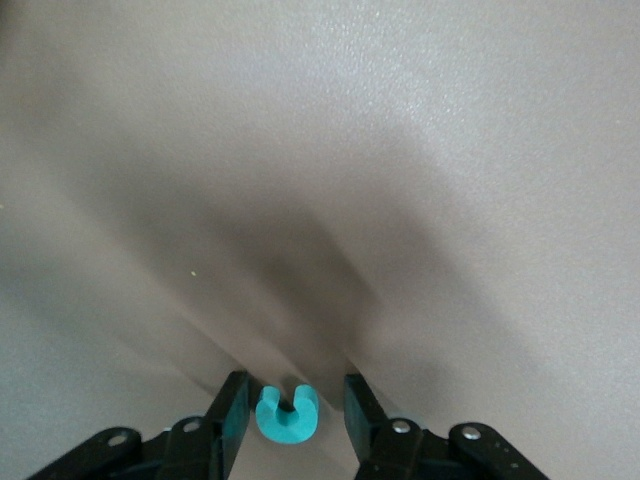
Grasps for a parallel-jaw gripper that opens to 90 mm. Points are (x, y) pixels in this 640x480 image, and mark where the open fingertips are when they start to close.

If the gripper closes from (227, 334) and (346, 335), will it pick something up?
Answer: No

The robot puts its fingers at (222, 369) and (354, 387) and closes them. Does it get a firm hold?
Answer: No

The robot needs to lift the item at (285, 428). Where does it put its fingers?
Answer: [[232, 409], [344, 412]]

